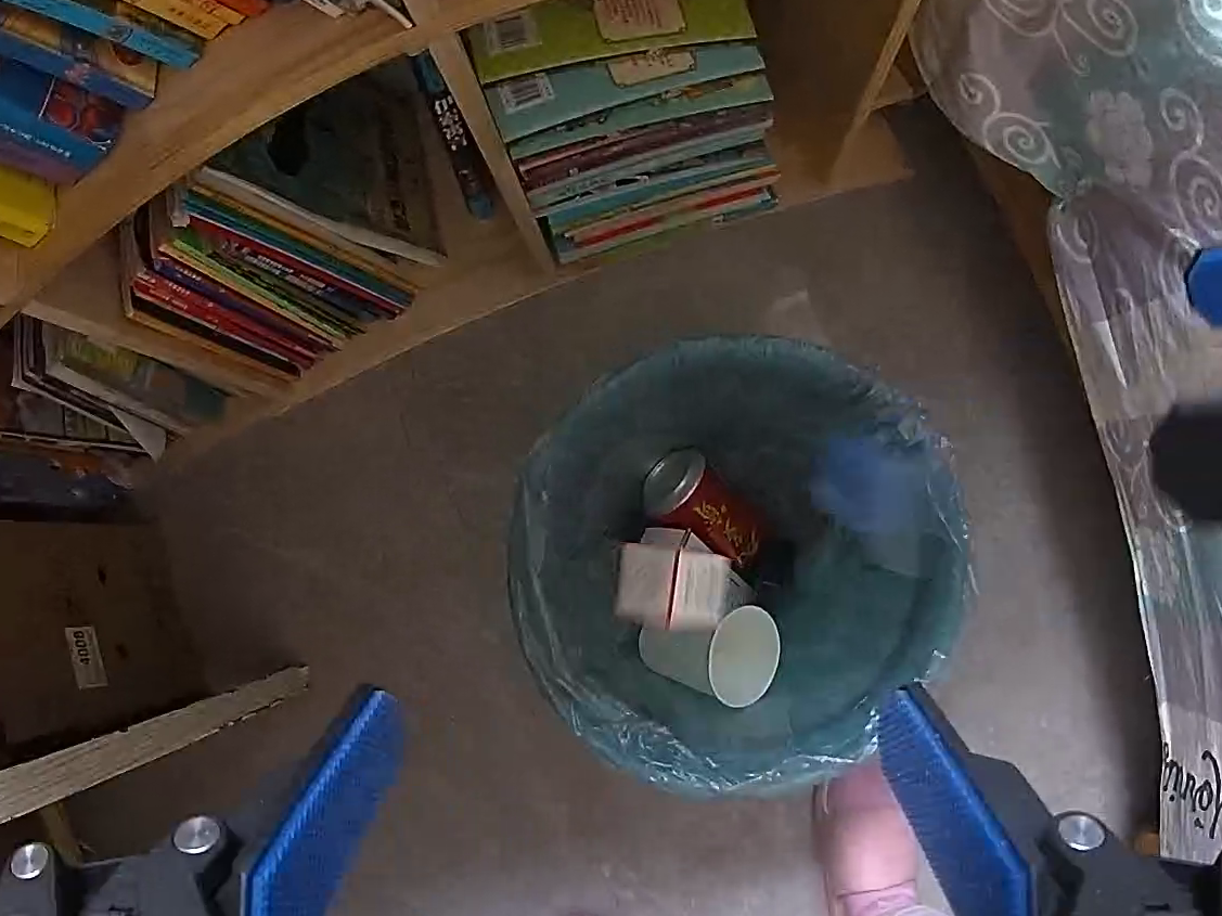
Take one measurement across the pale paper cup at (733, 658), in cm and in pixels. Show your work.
Actual size ≈ 8.7 cm
Opposite edges: (661, 674), (779, 649)
Size in pixels = sqrt((779 - 661)^2 + (674 - 649)^2) = 121 px
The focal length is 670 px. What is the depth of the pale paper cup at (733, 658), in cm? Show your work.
Distance = focal length * actual size / size in pixels = 670 * 8.7 / 121 = 48.2 cm
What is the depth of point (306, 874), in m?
0.073
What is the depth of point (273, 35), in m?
0.235
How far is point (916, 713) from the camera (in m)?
0.100
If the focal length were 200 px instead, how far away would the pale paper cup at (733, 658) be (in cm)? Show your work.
Distance = focal length * actual size / size in pixels = 200 * 8.7 / 121 = 14.4 cm
